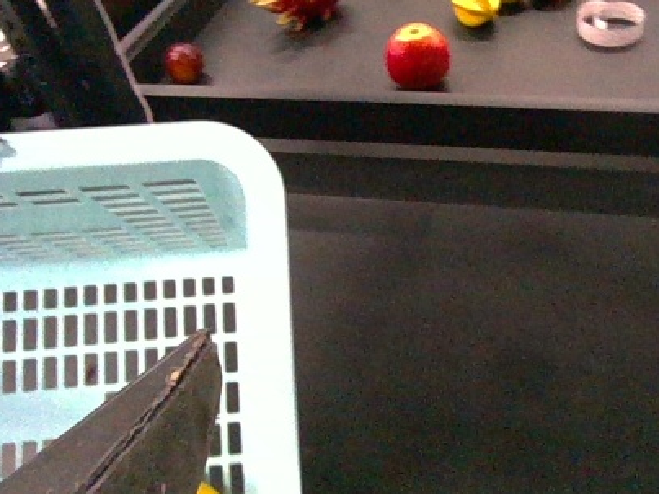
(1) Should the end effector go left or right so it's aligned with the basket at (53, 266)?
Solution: left
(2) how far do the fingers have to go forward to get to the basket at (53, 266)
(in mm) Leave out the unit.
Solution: 293
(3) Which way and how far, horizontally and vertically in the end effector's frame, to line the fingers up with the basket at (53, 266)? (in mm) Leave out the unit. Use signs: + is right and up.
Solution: [-264, -198]
